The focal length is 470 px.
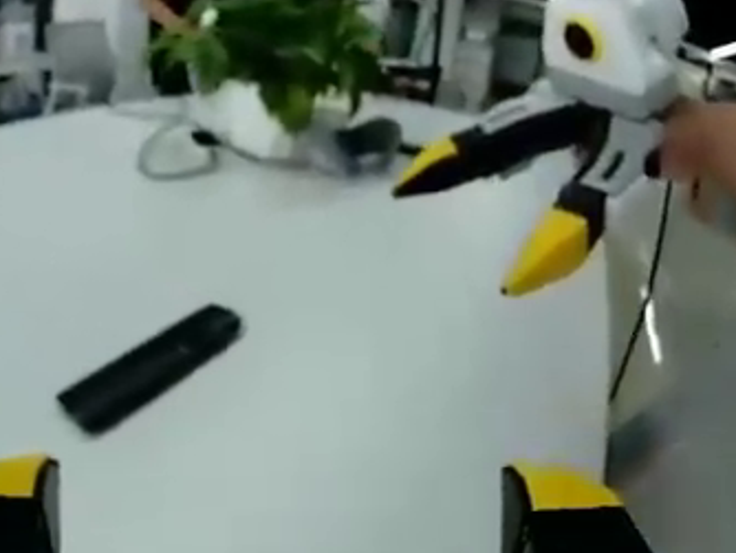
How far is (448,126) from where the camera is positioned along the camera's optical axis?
1.25 meters

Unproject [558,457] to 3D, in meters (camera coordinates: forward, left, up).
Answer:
(0.285, -0.133, -0.123)

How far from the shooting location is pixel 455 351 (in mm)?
374

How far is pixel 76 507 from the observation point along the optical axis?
189mm

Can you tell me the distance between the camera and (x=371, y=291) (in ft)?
1.43

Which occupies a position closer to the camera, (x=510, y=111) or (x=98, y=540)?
(x=98, y=540)

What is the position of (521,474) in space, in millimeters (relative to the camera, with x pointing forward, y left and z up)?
(101, -38, -47)

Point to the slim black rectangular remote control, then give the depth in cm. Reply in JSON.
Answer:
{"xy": [148, 366], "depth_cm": 28.0}

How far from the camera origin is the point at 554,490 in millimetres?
92

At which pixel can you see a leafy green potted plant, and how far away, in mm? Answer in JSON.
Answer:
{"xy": [267, 64], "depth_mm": 616}

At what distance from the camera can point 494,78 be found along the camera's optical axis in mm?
4322

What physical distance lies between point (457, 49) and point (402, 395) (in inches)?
183.99

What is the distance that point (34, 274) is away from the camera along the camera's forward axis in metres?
0.35

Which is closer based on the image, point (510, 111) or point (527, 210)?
point (510, 111)

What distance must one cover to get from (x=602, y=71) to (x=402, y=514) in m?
0.27

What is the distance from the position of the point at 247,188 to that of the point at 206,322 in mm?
325

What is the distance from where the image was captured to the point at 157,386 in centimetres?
27.5

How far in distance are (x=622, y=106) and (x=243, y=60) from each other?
54.9cm

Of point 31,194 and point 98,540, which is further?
point 31,194

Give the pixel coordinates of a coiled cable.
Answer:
[177,144]
